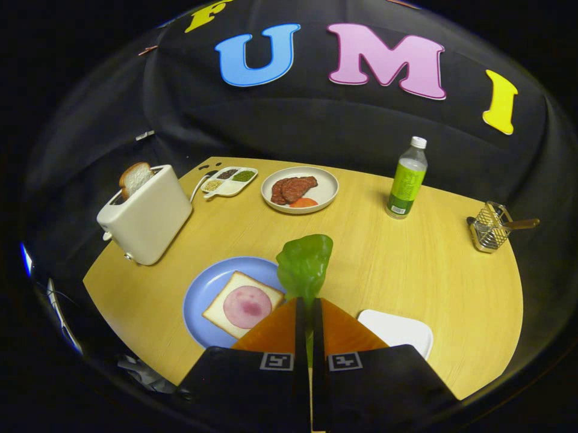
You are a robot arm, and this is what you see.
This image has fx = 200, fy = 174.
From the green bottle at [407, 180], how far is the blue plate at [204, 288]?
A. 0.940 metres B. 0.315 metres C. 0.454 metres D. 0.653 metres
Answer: C.
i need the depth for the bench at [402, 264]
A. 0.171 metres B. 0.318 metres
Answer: B.
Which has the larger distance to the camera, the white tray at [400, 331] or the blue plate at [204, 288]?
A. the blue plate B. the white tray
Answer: A.
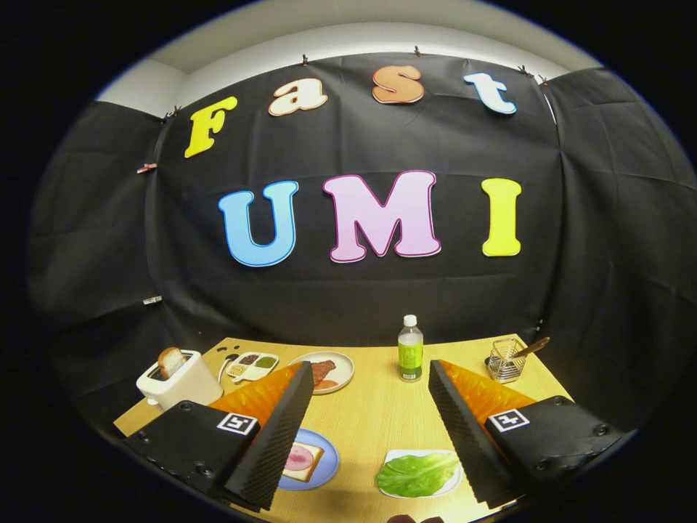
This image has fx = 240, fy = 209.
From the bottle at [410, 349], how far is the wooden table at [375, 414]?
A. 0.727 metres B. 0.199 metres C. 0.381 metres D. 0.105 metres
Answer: B.
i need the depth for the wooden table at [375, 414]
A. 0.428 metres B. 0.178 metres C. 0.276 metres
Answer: A.
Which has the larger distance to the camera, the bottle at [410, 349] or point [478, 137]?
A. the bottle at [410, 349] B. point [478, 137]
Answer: B.
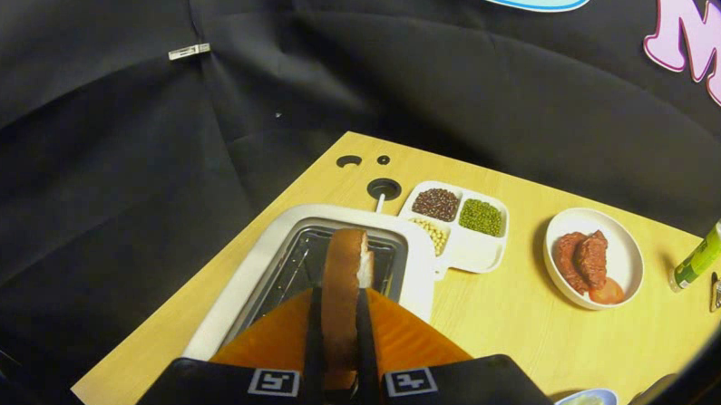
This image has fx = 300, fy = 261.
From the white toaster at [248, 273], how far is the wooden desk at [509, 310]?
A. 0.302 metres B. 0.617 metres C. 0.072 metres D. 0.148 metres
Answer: A.
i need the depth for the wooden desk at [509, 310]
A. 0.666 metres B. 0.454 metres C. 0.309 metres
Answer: C.
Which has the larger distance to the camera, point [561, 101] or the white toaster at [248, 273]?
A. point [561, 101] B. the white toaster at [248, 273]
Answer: A.
